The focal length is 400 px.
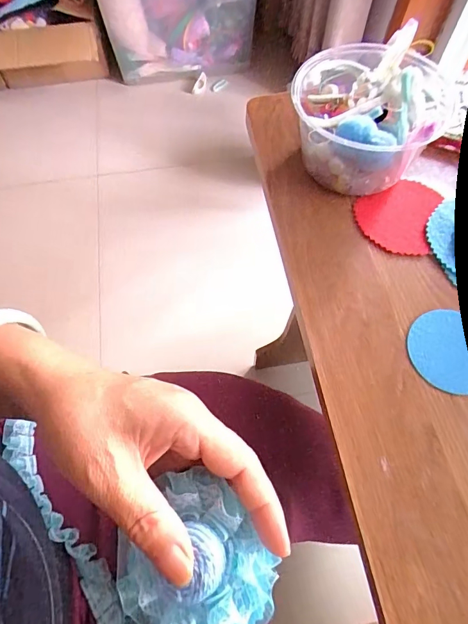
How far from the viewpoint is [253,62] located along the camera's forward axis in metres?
1.312

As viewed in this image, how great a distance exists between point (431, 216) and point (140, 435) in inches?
10.26

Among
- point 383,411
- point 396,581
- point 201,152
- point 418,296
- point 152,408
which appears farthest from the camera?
point 201,152

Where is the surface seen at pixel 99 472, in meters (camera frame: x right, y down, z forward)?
(-0.060, 0.071, 0.177)

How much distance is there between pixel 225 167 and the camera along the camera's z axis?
1213 millimetres

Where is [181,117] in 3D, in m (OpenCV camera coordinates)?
(-0.182, -0.678, 1.374)

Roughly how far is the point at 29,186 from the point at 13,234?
198 mm

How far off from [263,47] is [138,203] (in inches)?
25.94

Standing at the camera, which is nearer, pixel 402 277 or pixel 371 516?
pixel 371 516

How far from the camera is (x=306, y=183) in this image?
318 mm

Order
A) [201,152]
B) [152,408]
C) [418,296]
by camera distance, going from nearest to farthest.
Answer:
[152,408] < [418,296] < [201,152]

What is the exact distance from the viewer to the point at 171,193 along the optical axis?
1.190 metres

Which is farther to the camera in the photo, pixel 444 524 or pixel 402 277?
pixel 402 277

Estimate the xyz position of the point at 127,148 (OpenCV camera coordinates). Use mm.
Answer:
(-362, -557, 1345)

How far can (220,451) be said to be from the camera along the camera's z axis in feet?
0.614

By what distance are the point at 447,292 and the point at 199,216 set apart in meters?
0.974

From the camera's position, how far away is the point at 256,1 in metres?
1.202

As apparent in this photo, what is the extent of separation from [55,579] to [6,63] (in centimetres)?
144.6

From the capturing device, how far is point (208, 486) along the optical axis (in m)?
0.207

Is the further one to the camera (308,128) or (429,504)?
(308,128)

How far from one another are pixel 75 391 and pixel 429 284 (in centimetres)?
24.2

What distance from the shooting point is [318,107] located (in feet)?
1.021

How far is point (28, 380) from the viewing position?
198 millimetres
